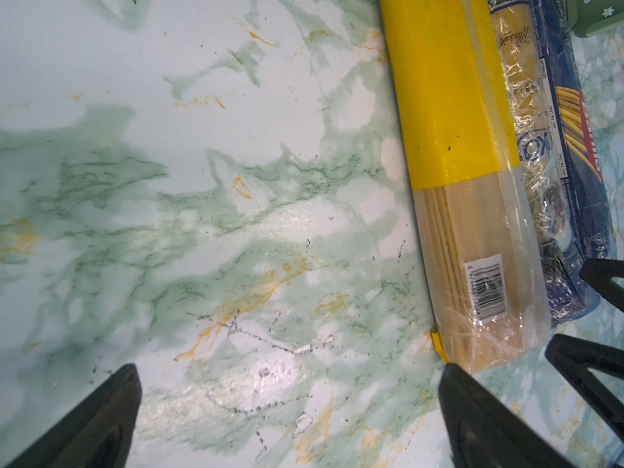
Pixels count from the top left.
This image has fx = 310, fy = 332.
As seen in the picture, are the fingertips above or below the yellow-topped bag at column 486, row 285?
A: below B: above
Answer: A
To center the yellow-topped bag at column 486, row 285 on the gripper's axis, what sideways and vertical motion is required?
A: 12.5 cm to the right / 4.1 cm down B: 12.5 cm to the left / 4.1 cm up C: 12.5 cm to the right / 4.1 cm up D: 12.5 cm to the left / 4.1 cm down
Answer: A
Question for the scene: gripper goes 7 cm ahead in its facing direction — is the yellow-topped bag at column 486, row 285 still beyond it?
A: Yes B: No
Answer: A
